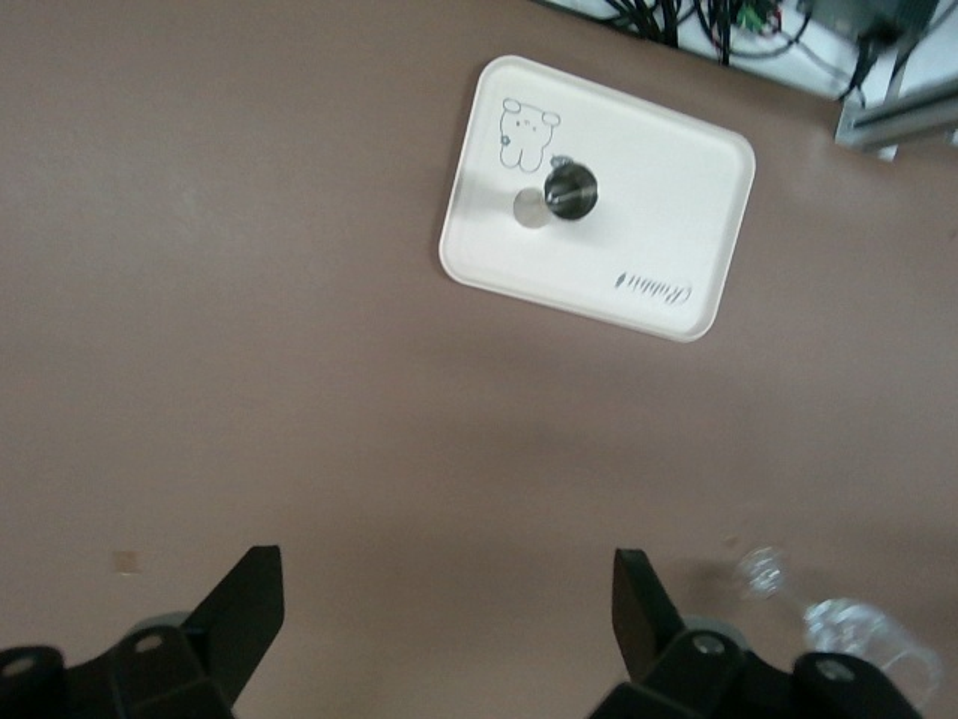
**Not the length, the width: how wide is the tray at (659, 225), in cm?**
The real width of the tray at (659, 225) is roughly 31.0 cm.

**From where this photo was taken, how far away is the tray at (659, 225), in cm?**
From the lens, the tray at (659, 225) is about 60.8 cm away.

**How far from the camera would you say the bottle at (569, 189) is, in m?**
The depth of the bottle at (569, 189) is 0.467 m.

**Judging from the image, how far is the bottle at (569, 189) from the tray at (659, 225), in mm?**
The distance from the bottle at (569, 189) to the tray at (659, 225) is 183 mm.

